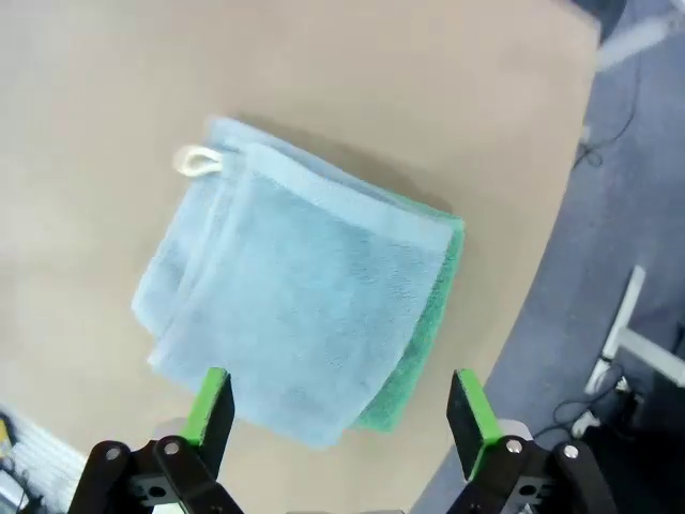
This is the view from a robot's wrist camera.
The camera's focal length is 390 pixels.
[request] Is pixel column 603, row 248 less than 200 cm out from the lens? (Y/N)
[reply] Y.
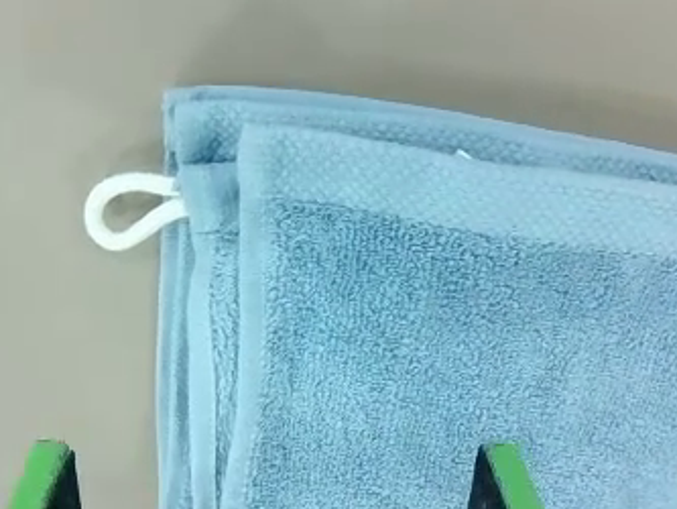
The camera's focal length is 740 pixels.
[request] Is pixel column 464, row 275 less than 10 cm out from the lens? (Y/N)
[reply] N.
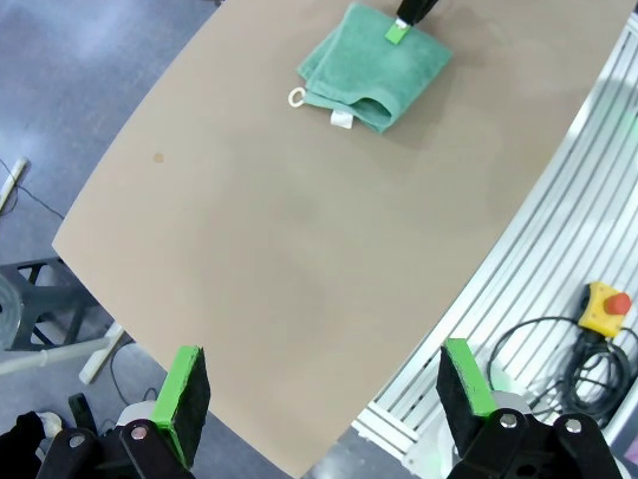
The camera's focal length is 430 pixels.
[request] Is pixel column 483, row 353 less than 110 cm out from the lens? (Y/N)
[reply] Y.
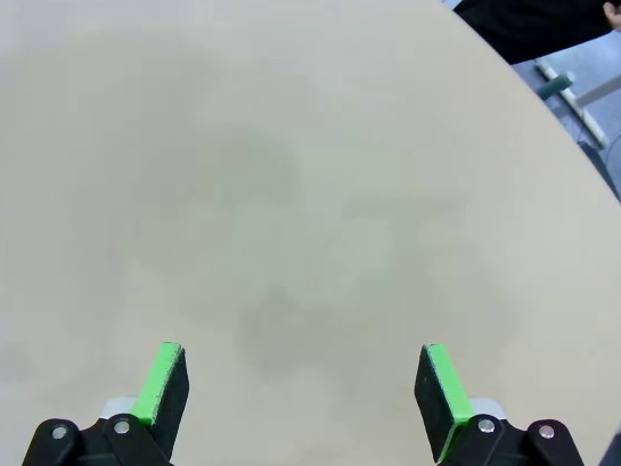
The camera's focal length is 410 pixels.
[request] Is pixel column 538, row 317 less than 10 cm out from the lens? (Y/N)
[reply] N.
